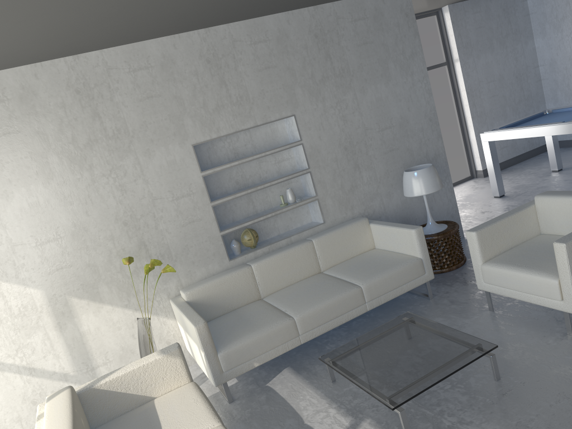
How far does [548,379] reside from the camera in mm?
2604

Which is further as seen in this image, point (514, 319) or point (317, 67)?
point (317, 67)

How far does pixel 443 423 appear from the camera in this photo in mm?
2508

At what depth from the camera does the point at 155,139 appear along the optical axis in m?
3.76

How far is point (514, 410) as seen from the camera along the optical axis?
2.45 m

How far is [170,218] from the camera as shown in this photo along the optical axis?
3.84 meters

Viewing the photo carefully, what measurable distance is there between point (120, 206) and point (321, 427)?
2.10 meters

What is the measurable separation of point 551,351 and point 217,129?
2.76 metres

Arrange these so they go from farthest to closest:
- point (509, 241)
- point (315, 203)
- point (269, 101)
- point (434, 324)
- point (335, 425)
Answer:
point (315, 203), point (269, 101), point (509, 241), point (434, 324), point (335, 425)

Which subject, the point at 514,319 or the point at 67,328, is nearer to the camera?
the point at 514,319

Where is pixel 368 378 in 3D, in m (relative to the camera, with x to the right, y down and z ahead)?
(0.46, 0.91, 2.74)

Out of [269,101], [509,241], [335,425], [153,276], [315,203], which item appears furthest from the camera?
[315,203]

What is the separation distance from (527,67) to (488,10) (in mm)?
1109

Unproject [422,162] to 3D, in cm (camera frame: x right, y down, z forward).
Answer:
(133, -50, 481)

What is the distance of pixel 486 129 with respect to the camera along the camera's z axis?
23.9 feet

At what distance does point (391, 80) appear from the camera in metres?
4.60

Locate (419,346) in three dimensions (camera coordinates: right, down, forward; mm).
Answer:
(786, 776, 2910)

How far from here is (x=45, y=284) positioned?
3.51m

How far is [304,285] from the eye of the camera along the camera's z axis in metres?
3.91

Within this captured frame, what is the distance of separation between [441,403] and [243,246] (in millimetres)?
2185

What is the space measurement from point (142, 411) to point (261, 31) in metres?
2.97

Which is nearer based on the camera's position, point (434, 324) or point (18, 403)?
point (434, 324)

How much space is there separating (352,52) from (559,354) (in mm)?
2922
